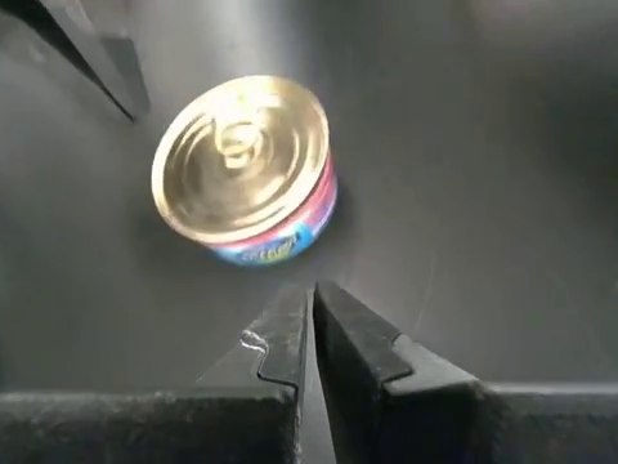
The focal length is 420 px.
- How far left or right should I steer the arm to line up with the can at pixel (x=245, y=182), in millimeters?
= left 24
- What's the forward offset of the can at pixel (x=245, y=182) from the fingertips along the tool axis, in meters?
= 0.082
